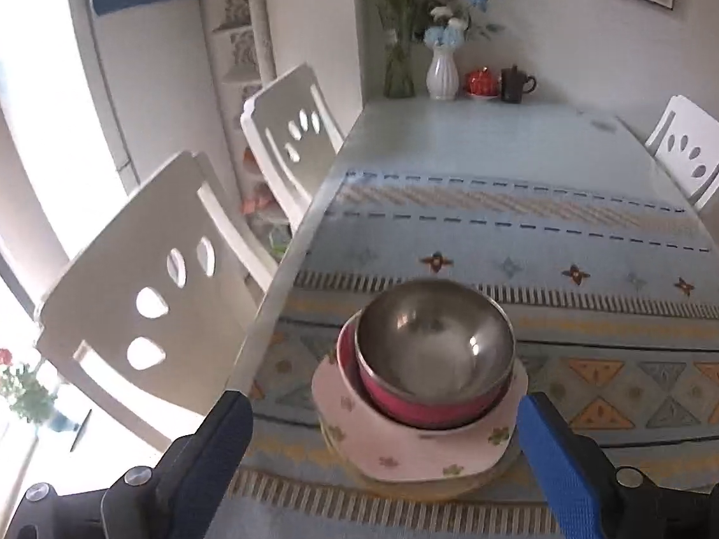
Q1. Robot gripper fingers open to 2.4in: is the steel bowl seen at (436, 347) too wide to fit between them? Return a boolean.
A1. true

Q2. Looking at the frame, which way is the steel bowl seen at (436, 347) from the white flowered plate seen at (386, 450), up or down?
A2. up

